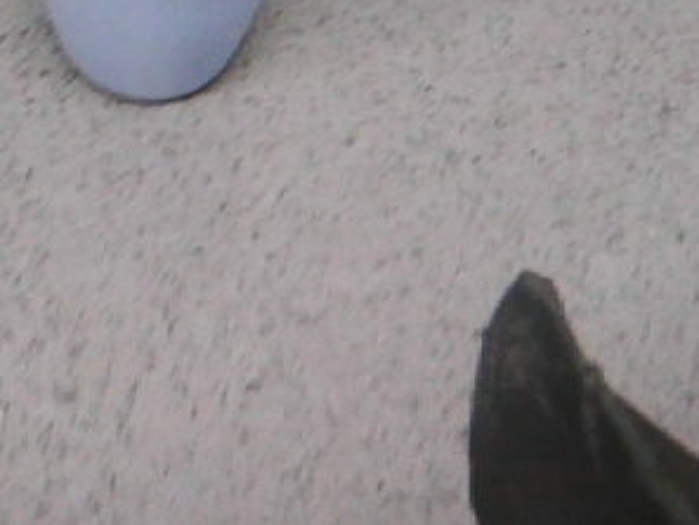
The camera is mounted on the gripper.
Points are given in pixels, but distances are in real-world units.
The vector from point (452, 79) to point (220, 237) has a length of 9 centimetres.
Between point (600, 31) and point (138, 277), the greater distance from the camera belongs to point (600, 31).
Point (67, 310) has a depth from the camera of 30 centimetres.
